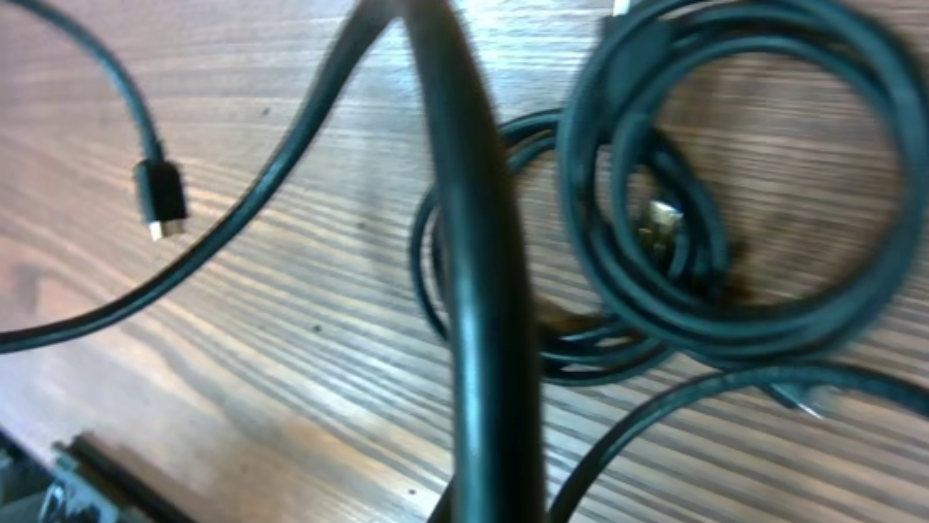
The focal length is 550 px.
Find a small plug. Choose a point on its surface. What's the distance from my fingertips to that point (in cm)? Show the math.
Where the fingertips would meet: pixel (490, 491), depth ~ 9.5 cm
Small plug: pixel (158, 182), depth ~ 18.7 cm
Ahead = object depth - fingertip depth = 18.7 - 9.5 = 9.2 cm
Right of the fingertips ~ -11.5 cm
Down from the fingertips ~ -7.3 cm
Total distance = sqrt(ahead**2 + right**2 + down**2) = sqrt(9.2**2 + (-11.5)**2 + (-7.3)**2) = 16.4 cm
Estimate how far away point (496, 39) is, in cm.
19.7
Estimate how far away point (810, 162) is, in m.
0.151
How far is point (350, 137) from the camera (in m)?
0.240
